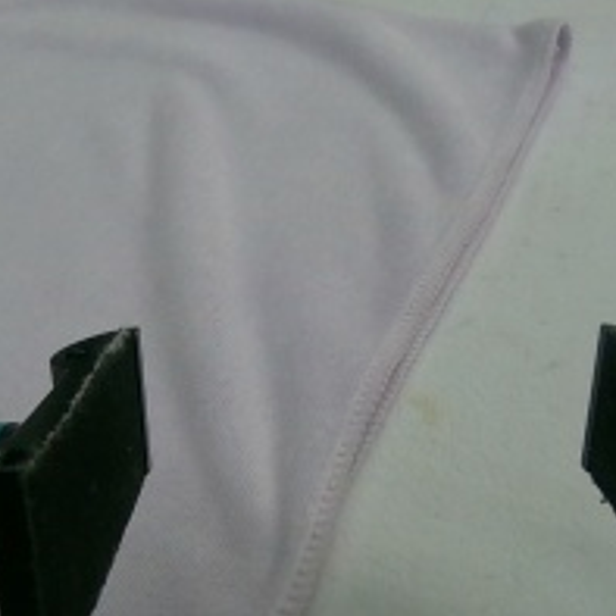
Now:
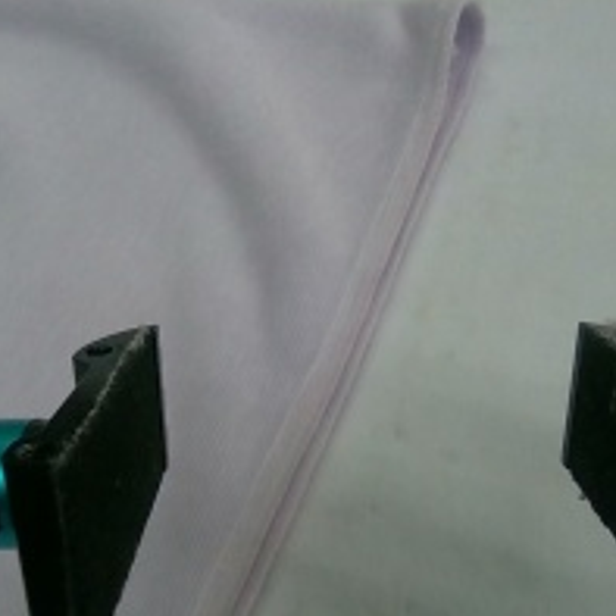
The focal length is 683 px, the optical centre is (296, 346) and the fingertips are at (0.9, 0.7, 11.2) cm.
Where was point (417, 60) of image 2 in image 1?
[527, 56]
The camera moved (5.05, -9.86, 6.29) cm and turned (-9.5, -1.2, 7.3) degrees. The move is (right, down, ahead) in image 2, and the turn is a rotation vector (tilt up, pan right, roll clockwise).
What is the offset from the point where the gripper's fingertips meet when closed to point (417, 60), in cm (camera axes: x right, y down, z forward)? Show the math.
Same point in image 1: (527, 56)
Lens distortion: small
With the camera's turn undone = (527, 56) rotated by (9.5, 1.2, -7.3) degrees = (516, -124)
Parallax in y = -124 - 60 = -184 px
Pixels from centre = -124 - 346 = -470 px
Depth = (focal length * move down - pixels from centre * move ahead) / parallax = (683 * (-9.86) - (-470) * 6.29) / (-184) = (-6734.38 - (-2956.3)) / (-184) = -3778.08 / (-184) = 20.5 cm
Right of the camera = (x - centre x) * depth / focal length = (417 - 296) * 20.5 / 683 = 3.6 cm
Down from the camera = (y - centre y) * depth / focal length = (60 - 346) * 20.5 / 683 = -8.6 cm
Offset = (right, down, depth) - fingertips = (3.6, -8.6, 20.5) - (0.9, 0.7, 11.2) = (2.7, -9.3, 9.3) cm
If I closed now, would that point be between the fingertips? no
